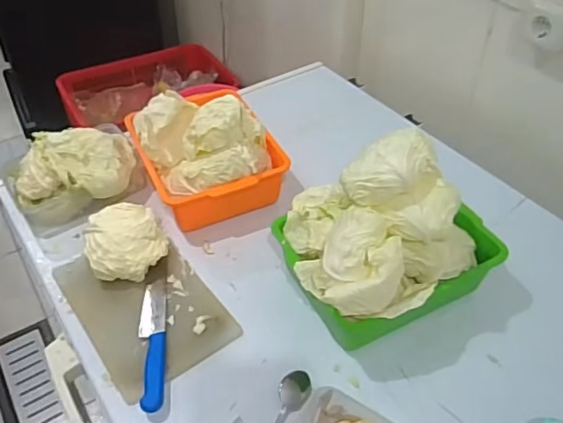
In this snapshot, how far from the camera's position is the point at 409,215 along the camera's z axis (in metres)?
0.72

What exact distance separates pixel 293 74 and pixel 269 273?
72.8 centimetres

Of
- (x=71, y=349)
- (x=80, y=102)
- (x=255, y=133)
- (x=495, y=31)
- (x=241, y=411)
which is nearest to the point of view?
(x=241, y=411)

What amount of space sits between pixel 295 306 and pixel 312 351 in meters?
0.08

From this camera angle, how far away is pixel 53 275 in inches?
36.33

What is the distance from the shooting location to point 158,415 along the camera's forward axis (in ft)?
2.41

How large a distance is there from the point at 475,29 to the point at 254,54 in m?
0.99

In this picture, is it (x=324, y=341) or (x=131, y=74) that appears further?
(x=131, y=74)

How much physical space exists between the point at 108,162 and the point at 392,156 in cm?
53.5

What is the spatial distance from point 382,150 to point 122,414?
0.50 meters

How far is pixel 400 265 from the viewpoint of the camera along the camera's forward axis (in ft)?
2.31

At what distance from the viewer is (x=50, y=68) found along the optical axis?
7.984ft

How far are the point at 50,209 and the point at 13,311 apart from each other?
3.859 feet

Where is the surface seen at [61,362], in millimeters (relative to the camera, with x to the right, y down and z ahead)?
(-337, 232, 828)

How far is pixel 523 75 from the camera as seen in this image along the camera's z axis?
1.10 meters

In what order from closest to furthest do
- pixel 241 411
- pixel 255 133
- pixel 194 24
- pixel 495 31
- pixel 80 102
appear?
pixel 241 411
pixel 255 133
pixel 495 31
pixel 80 102
pixel 194 24

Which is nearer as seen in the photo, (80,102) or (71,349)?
(71,349)

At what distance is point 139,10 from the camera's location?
2.48 m

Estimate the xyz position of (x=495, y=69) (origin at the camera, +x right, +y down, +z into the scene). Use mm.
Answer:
(455, -301, 1147)

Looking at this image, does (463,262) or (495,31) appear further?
(495,31)

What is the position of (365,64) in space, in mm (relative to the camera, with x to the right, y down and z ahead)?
(230, -401, 1469)

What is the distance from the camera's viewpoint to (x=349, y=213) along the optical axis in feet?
2.41

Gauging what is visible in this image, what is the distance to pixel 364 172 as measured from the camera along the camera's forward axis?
0.72 m
